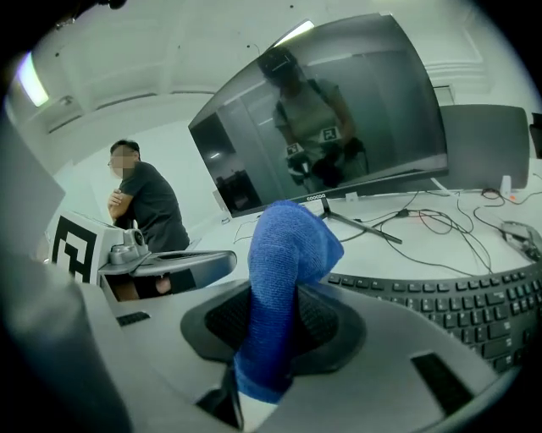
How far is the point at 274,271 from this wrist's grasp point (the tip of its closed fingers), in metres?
0.021

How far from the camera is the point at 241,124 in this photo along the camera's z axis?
26.5cm

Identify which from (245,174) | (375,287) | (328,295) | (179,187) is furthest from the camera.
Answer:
(179,187)

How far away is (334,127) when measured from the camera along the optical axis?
0.658 feet

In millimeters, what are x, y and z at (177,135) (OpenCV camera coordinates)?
(-1682, -1406, 1694)

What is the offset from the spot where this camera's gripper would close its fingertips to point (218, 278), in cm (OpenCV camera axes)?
(-5.2, 1.4, 1.6)

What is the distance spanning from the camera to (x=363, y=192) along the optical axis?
1.281 ft

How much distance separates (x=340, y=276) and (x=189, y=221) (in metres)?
2.196

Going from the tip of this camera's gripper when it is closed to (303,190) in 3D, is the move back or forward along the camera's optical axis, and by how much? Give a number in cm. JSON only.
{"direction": "forward", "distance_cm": 18.7}

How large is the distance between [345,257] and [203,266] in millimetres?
242

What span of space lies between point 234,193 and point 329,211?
0.296 m

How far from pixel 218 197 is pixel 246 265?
1119mm

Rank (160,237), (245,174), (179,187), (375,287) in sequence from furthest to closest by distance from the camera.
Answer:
(179,187), (160,237), (245,174), (375,287)

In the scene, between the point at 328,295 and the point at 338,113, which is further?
the point at 338,113

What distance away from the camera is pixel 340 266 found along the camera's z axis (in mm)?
215

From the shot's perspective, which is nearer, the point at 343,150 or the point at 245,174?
the point at 343,150

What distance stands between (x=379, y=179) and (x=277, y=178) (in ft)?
0.741

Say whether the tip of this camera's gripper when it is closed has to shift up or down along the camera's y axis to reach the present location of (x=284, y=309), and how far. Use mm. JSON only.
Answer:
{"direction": "down", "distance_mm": 20}

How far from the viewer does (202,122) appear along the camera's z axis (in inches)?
11.72

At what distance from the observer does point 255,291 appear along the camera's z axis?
8.7 centimetres

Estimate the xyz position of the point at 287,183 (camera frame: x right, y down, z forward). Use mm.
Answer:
(32, -80, 301)

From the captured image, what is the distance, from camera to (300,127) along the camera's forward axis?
8.87 inches

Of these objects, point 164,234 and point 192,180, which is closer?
point 164,234

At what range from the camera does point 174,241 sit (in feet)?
1.932

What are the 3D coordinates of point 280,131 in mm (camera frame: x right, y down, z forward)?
(14, -182, 244)

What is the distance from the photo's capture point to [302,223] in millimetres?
109
